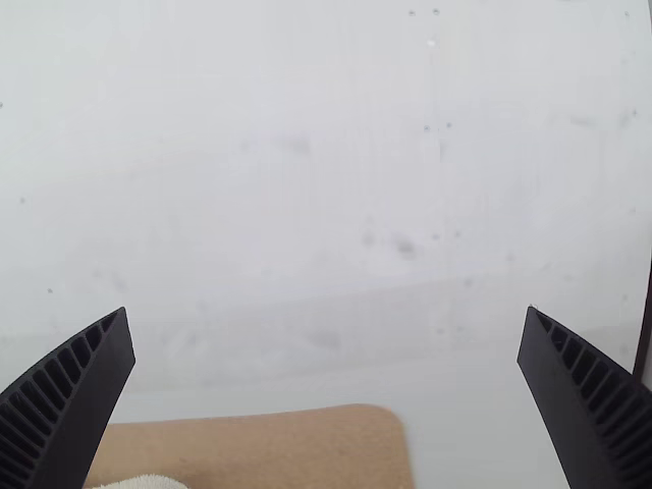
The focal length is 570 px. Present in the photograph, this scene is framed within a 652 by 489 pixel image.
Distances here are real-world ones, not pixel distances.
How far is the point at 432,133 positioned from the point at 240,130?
0.235 metres

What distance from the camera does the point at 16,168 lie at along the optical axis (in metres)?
0.671

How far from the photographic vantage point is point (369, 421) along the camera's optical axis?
43.8 centimetres

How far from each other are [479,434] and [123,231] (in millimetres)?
539

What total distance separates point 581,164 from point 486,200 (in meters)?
0.149

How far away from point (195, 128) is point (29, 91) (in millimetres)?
256

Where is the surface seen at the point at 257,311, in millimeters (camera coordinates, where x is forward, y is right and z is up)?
(780, -106, -76)

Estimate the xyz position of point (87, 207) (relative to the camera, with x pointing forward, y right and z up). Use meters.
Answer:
(0.702, -0.338, 0.068)

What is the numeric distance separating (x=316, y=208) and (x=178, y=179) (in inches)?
7.12

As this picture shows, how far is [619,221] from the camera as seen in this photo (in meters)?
0.730

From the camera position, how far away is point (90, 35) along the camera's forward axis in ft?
1.971

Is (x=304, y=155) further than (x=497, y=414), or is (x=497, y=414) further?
(x=304, y=155)

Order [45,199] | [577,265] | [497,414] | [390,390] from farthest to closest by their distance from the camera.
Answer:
[577,265] → [45,199] → [390,390] → [497,414]

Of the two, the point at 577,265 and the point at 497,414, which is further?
the point at 577,265

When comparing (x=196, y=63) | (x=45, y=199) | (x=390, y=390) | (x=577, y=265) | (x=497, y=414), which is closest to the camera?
(x=497, y=414)

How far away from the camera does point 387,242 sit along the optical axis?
73.7cm

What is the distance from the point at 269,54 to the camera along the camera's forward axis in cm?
62.6

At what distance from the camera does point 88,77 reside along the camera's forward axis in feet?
2.047

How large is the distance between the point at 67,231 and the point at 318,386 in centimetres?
45.4

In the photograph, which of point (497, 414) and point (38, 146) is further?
point (38, 146)

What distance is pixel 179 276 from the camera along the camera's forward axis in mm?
753

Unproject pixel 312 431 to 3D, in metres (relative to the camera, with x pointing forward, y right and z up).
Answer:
(0.435, -0.017, -0.141)

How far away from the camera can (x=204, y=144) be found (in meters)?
0.671
